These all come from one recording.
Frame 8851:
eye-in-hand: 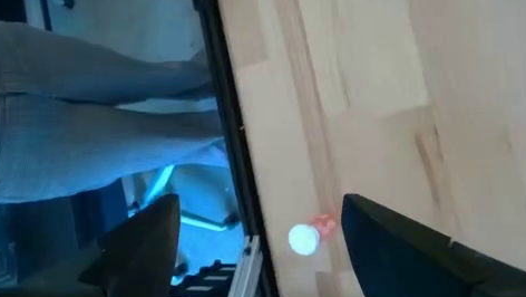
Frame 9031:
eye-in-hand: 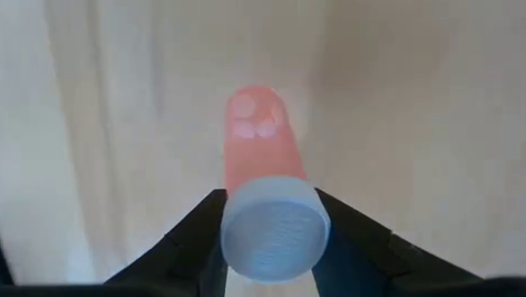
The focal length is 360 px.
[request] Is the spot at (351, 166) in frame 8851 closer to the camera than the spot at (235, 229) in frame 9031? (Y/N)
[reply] N
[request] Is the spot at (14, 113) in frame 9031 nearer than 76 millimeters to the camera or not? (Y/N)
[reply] N
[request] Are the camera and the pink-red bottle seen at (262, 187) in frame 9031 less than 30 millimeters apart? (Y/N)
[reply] N
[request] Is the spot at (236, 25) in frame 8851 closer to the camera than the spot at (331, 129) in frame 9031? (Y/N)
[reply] N
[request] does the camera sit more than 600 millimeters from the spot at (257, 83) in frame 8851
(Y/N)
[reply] N
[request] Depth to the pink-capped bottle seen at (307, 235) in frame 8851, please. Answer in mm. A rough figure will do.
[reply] 310
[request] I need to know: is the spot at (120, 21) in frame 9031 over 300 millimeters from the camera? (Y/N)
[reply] N
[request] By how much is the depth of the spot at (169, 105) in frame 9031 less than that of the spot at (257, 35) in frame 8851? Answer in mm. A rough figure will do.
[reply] 228
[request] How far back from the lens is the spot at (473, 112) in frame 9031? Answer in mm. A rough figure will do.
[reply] 142
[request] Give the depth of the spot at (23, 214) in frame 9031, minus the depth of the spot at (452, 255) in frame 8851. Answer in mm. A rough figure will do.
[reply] 137
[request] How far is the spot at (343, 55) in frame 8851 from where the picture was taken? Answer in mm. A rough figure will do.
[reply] 339
